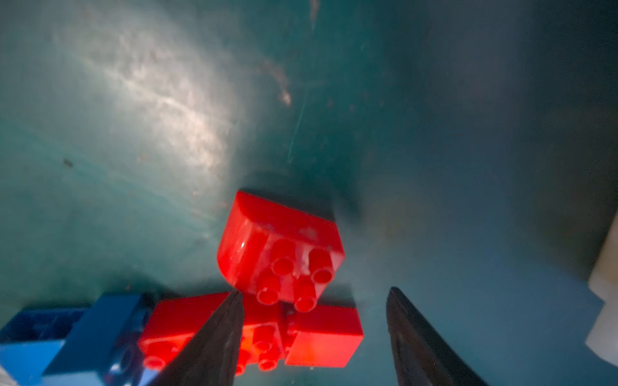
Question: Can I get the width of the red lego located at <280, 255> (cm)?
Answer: The width of the red lego located at <280, 255> is 4.9 cm.

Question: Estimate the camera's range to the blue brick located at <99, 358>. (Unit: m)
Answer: The blue brick located at <99, 358> has a depth from the camera of 0.085 m.

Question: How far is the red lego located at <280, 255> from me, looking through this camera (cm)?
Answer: From the lens, the red lego located at <280, 255> is about 8.2 cm away.

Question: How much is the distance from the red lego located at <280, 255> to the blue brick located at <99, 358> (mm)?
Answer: Measured in 3D, the distance from the red lego located at <280, 255> to the blue brick located at <99, 358> is 82 mm.

